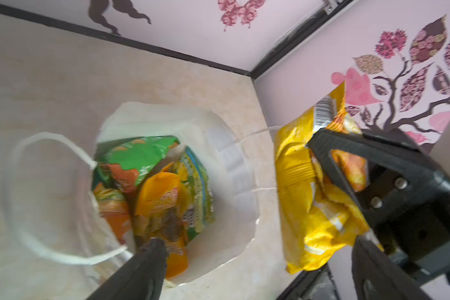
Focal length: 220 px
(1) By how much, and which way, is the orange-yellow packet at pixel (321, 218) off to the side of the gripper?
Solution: Right 0.041 m.
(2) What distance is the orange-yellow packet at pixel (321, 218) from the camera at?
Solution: Approx. 0.133 m.
